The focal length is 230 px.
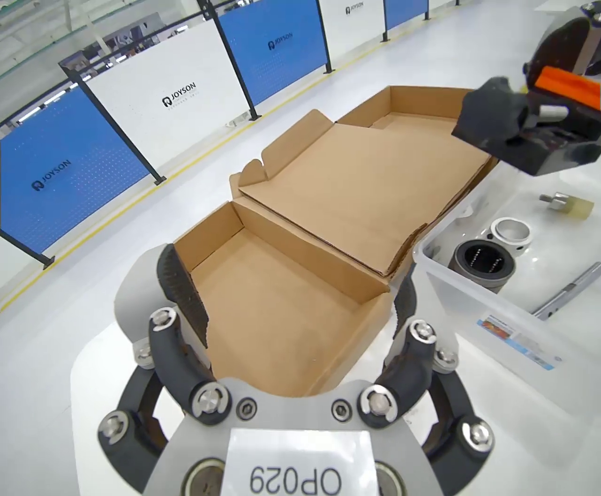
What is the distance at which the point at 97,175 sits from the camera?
7.497ft

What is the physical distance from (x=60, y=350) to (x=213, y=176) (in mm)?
1856

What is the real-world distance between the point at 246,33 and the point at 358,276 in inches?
137.63

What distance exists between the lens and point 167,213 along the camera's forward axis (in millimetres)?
2078

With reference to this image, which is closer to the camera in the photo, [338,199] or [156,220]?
[338,199]

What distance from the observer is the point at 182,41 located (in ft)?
7.10

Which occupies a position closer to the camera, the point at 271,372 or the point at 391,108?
the point at 271,372

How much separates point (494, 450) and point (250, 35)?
3698mm

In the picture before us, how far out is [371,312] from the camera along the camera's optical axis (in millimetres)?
212

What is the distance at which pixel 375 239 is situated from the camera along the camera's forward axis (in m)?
0.27

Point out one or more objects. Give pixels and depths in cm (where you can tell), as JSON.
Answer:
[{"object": "metal ring", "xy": [510, 231]}, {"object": "dark cylindrical bearing", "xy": [482, 264], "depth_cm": 21.8}, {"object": "pale cap", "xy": [567, 204]}]

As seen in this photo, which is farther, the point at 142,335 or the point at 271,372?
the point at 271,372

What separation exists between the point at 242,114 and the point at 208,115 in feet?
1.58

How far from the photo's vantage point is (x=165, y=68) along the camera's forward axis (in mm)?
2200

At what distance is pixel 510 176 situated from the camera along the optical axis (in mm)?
283

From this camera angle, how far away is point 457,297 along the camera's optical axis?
185mm

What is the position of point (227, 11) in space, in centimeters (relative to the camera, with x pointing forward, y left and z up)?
(228.5, 70.0, 264.1)

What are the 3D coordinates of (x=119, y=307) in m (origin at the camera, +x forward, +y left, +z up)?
(0.076, 0.060, -0.019)
